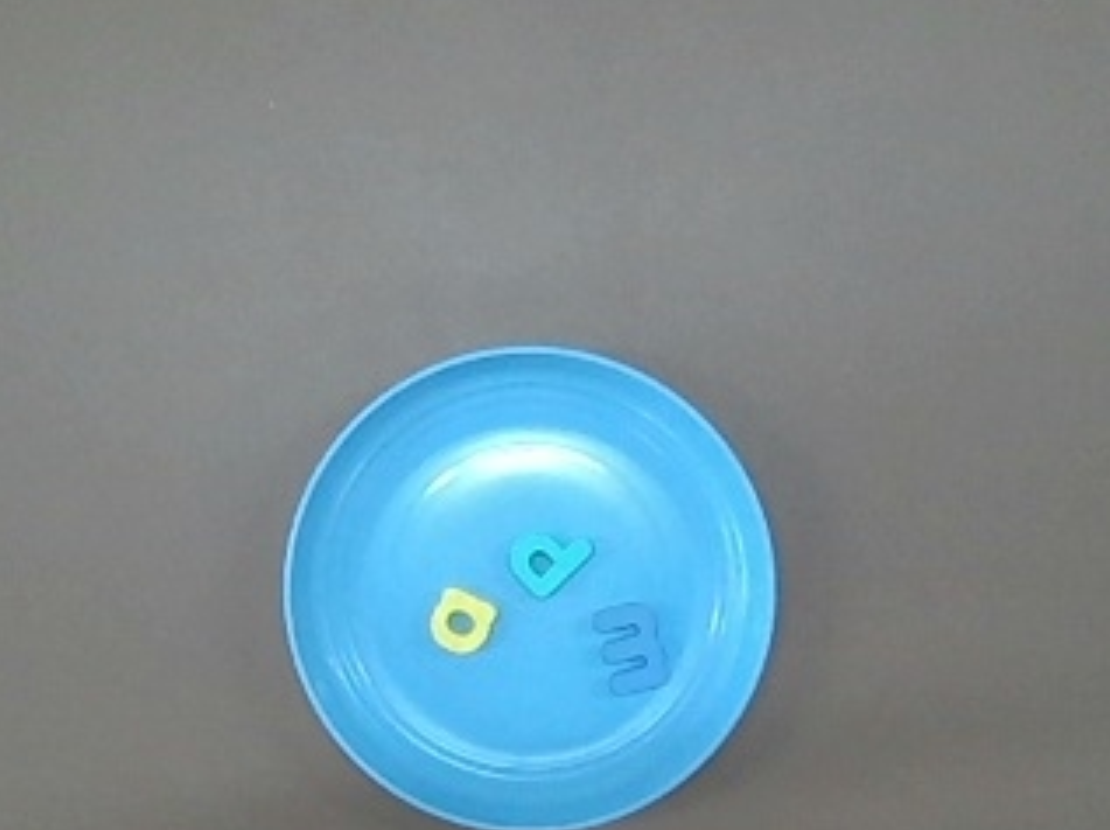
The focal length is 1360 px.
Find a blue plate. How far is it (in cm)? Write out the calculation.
Position in the image: (530, 765)
Opposite edges: (285, 590), (775, 590)
Span in pixels = 775 - 285 = 490 px
Physical span ≈ 19.8 cm
Depth = focal length × physical span / span in pixels = 1360 × 19.8 / 490 = 55.0 cm
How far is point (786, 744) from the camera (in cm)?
57.5
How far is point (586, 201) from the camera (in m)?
0.556
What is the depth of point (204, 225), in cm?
56.0
